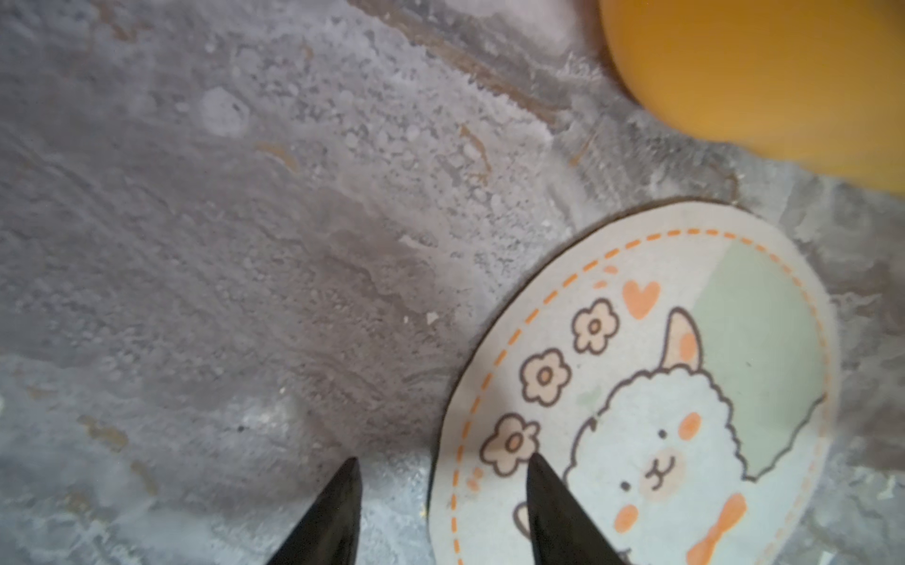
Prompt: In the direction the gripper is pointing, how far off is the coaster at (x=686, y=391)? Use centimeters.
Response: Still 2.6 cm.

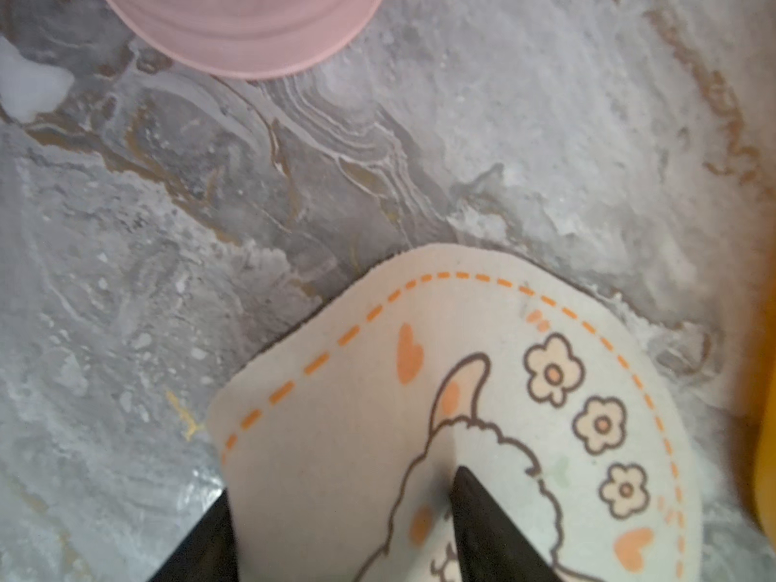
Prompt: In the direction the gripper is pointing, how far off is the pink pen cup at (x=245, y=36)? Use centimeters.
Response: Still 4.5 cm.

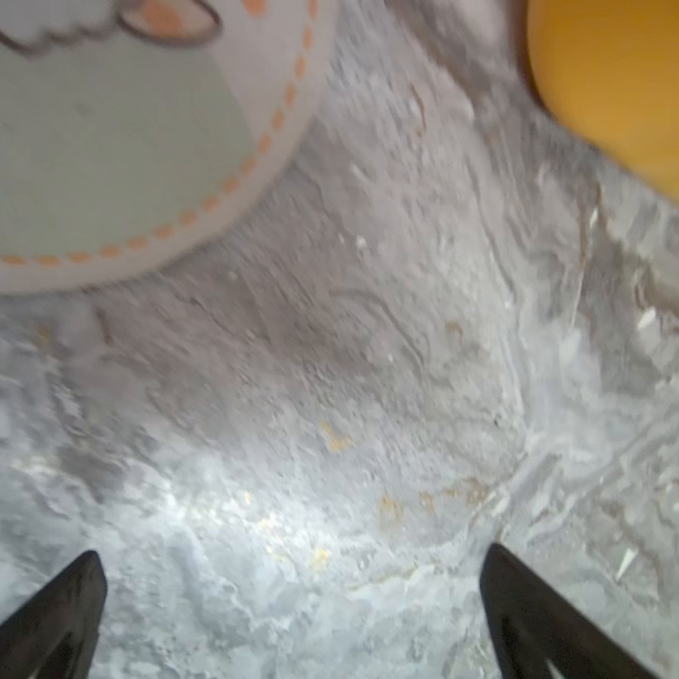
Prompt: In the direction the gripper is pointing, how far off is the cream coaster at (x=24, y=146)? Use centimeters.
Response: Still 4.5 cm.

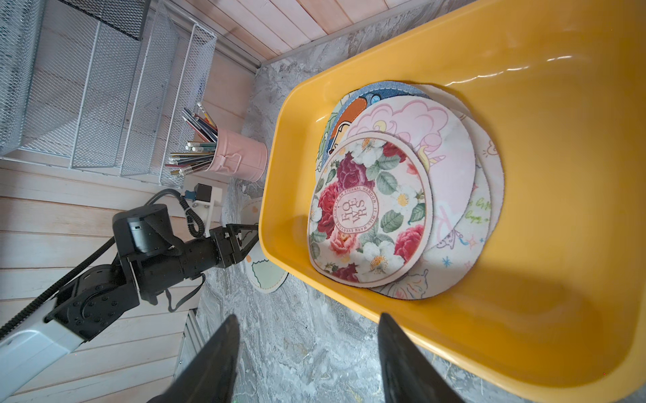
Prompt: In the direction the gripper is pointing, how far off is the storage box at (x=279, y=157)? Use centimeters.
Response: Still 30.0 cm.

